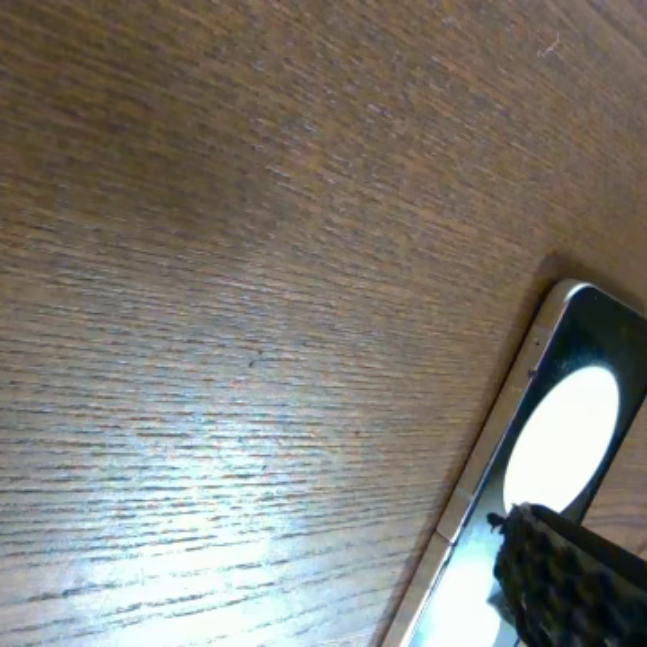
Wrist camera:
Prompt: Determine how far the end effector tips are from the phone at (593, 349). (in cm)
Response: ~13.1 cm

